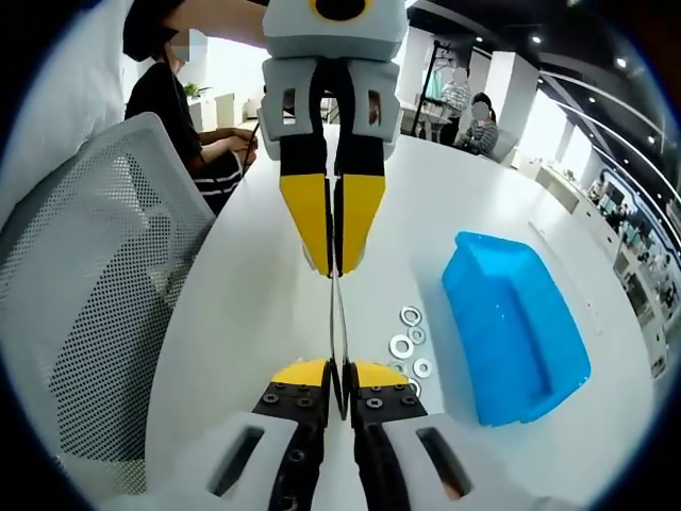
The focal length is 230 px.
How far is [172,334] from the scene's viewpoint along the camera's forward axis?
0.133m

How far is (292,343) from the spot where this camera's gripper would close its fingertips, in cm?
4.6

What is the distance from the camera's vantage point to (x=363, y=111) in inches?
3.83

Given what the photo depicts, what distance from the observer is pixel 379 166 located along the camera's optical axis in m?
0.099

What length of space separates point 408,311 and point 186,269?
0.226 m

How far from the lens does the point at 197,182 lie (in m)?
0.626

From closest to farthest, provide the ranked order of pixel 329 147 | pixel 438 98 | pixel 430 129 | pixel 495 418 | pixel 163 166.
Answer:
pixel 495 418 → pixel 163 166 → pixel 329 147 → pixel 438 98 → pixel 430 129

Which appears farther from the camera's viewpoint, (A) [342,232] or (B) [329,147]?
(B) [329,147]

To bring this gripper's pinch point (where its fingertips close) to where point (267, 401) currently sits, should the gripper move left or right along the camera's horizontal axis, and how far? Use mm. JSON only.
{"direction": "left", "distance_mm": 30}

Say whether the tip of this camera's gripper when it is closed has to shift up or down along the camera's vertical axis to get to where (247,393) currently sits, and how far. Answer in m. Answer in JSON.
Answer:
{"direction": "down", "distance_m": 0.024}

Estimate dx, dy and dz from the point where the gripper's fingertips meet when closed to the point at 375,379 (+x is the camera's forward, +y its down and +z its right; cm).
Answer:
(-3.6, -0.9, 1.1)

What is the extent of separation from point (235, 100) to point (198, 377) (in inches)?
168.01

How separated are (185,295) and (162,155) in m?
0.149

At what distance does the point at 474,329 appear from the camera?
0.149 metres

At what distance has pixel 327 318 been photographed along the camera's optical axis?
0.550ft

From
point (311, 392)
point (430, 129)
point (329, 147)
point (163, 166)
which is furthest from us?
point (430, 129)

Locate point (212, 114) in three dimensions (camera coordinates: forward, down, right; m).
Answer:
(2.471, -2.222, -1.973)

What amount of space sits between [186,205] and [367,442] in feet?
0.863

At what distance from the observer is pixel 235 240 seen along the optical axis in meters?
0.214

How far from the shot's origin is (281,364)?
0.448 ft

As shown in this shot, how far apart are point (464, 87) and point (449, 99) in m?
0.360

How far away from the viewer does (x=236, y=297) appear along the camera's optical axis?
0.169 meters

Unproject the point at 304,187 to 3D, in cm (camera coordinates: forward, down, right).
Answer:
(9.4, -3.2, -1.6)

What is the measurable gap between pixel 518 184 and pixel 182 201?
896 mm

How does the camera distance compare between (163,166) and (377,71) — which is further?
(163,166)

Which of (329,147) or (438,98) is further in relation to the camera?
(438,98)

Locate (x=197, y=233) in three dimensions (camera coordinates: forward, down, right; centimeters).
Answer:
(22.1, -3.1, -16.7)
